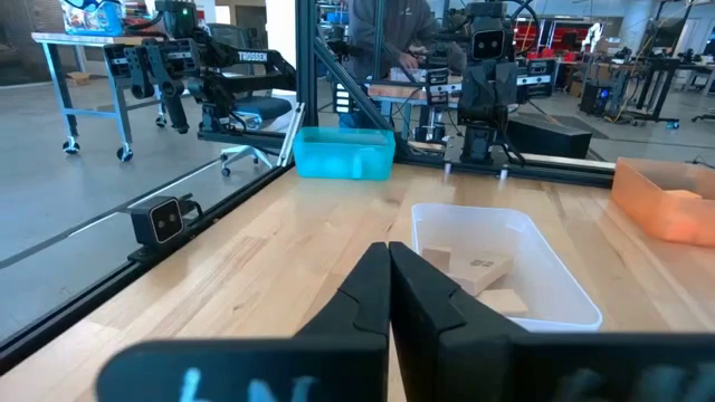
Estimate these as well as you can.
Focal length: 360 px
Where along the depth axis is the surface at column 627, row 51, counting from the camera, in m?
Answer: Approximately 4.224 metres.
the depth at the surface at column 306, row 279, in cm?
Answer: It's about 38.2 centimetres away.
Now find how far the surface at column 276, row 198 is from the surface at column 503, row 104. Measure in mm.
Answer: Best guess: 385 millimetres.
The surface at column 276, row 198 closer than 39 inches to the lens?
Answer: Yes.
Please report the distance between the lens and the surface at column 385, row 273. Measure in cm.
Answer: Its depth is about 8.3 centimetres.
